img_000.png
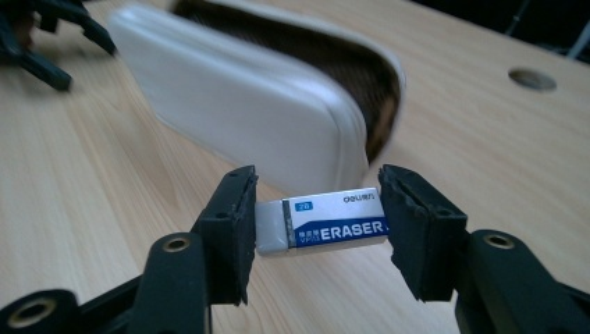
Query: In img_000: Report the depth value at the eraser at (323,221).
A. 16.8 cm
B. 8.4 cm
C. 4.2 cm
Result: B
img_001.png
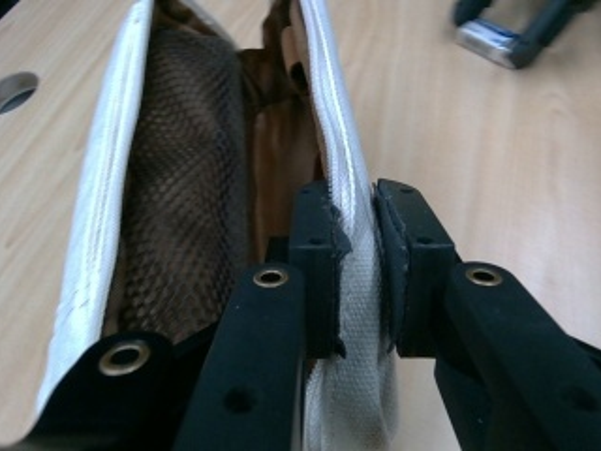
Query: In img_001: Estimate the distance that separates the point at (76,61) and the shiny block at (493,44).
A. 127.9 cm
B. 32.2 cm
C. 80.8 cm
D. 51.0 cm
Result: B
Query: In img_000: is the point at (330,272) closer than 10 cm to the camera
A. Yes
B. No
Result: B
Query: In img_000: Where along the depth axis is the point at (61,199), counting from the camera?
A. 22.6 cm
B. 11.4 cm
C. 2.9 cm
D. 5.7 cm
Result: A
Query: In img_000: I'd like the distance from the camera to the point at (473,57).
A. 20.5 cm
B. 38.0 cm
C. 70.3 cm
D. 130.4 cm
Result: B
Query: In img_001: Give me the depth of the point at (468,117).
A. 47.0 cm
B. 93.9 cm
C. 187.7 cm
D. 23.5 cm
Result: D
